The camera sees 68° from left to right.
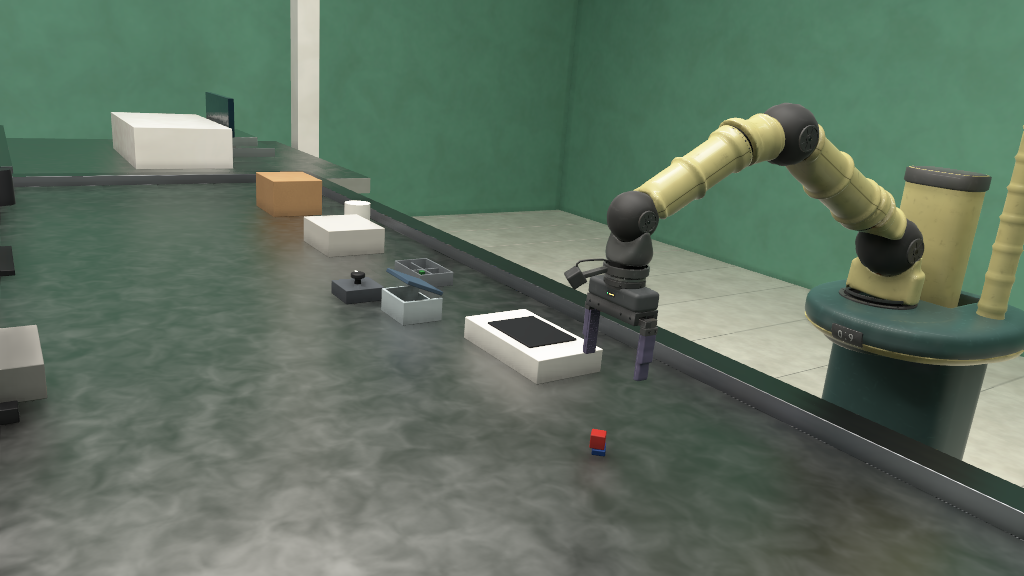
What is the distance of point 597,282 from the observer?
1.16 meters

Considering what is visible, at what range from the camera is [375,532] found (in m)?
0.97

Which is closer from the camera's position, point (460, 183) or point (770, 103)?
point (770, 103)

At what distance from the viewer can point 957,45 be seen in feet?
15.73

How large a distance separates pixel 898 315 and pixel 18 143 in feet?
14.74

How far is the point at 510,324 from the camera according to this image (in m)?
1.62

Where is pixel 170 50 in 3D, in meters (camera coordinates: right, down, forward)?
(-2.629, -1.828, 5.858)

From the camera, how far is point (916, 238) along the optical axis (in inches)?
54.76

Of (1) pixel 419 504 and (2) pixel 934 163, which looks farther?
(2) pixel 934 163

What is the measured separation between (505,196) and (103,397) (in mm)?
6793

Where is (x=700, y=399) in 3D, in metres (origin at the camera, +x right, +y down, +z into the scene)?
(0.360, 0.213, 1.455)

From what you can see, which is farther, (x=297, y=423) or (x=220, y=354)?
(x=220, y=354)

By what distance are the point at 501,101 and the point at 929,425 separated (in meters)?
6.54

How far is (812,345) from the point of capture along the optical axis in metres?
4.56

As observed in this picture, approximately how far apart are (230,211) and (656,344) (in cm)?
181.0

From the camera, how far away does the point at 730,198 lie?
6.40 meters

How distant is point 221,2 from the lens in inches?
234.77

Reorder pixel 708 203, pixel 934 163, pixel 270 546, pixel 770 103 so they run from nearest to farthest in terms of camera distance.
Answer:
pixel 270 546, pixel 934 163, pixel 770 103, pixel 708 203

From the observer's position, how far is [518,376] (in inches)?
58.91

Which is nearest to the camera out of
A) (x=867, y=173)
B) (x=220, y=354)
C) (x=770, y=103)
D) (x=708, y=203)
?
(x=220, y=354)

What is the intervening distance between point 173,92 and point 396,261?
4.70 metres

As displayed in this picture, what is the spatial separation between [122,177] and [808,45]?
15.645ft

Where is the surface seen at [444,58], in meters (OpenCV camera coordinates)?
(-0.633, -2.153, 7.139)
